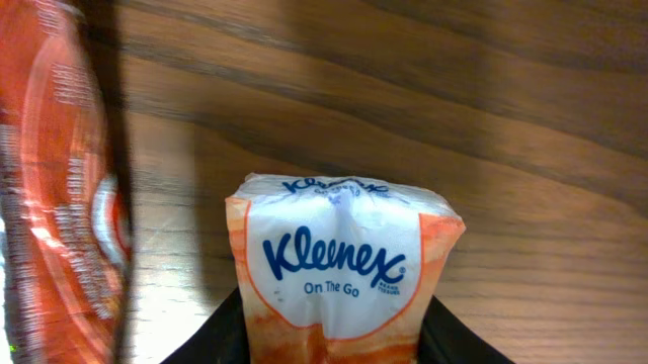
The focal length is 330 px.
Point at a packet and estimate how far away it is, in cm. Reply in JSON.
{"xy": [342, 241], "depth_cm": 6.5}
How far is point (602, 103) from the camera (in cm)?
10.4
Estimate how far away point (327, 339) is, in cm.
6.6
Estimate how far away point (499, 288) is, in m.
0.111
